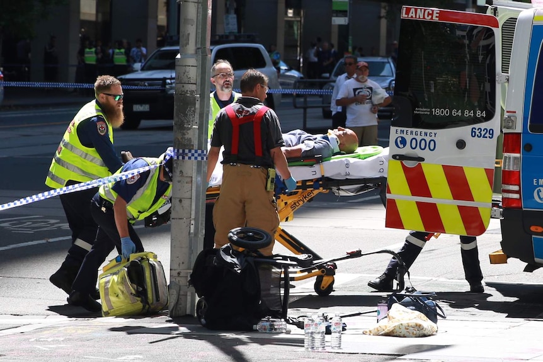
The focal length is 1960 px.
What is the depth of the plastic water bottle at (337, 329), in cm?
1232.0
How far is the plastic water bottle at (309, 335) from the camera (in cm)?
1203.9
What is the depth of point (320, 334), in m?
11.992
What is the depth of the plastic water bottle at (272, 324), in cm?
1303.1
